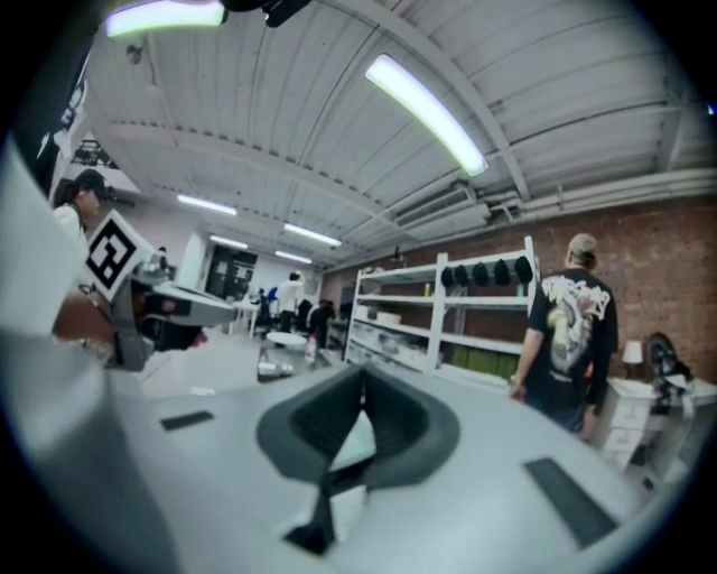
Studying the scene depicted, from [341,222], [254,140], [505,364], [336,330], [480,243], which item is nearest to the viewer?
[505,364]

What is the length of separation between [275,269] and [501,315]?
20.781ft

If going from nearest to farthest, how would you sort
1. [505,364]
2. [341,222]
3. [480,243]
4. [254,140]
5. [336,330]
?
[505,364] → [254,140] → [480,243] → [341,222] → [336,330]

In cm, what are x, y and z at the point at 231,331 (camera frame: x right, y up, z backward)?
(-318.4, -117.7, -340.1)

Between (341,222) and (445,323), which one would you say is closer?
(445,323)

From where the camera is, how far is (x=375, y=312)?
295.1 cm

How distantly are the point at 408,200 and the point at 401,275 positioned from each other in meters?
1.20

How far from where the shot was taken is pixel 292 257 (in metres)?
5.62

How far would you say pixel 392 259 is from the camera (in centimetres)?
307.8

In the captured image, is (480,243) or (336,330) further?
(336,330)

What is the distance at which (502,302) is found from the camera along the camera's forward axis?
131.6cm

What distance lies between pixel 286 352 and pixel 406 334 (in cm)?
168.9

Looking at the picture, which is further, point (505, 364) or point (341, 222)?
point (341, 222)

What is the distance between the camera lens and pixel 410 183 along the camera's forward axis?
2034mm

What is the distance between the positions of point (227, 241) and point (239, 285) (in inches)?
61.47

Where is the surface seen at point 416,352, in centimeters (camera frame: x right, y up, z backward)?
(69.0, -89.5, -201.3)

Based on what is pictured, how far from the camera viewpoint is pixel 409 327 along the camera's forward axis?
2349mm

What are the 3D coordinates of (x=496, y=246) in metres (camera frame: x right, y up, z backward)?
(1.853, 0.508, -1.931)

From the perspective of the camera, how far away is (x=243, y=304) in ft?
12.02

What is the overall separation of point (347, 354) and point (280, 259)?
14.169 ft

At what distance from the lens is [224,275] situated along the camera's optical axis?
5040mm

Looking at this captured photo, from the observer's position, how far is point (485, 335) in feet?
6.04

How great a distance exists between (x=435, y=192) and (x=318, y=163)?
1.63m
